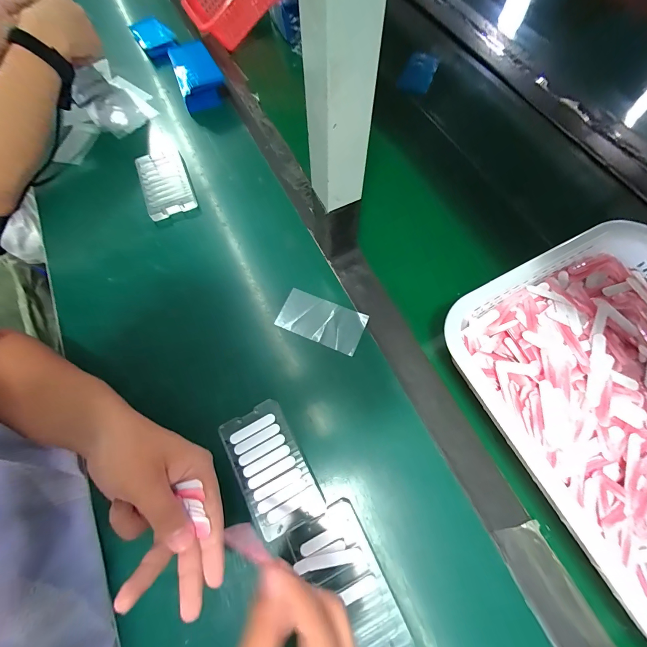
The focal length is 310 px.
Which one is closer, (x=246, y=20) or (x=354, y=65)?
(x=354, y=65)

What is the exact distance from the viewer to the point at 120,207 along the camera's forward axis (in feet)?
1.47

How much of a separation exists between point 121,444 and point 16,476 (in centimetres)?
10.2

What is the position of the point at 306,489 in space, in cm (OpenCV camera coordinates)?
(-1.7, 16.5, 30.3)

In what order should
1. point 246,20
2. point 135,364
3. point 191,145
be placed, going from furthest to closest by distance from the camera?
point 246,20
point 191,145
point 135,364

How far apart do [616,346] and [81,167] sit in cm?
74.5

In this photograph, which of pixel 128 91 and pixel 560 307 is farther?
pixel 128 91

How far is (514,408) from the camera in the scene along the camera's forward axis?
11.35 inches

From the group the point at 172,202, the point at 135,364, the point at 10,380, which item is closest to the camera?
the point at 10,380

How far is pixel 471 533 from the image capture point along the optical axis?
0.964 feet

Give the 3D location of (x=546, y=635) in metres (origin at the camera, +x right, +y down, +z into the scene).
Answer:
(0.191, 0.267, 0.262)

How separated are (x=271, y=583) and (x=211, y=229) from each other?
0.41 metres

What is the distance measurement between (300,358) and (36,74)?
541mm

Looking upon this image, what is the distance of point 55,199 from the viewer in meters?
0.46

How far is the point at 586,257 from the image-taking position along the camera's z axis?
1.138ft

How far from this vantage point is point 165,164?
0.46 meters

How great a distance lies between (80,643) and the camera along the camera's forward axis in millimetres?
244

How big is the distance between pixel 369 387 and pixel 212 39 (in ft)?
2.21

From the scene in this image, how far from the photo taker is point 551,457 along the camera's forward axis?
0.27 metres

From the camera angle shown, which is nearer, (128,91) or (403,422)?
(403,422)

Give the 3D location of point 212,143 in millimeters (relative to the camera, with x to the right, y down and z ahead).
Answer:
(-179, -290, 495)

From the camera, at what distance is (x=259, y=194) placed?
0.46 metres

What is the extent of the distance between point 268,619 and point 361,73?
365 mm
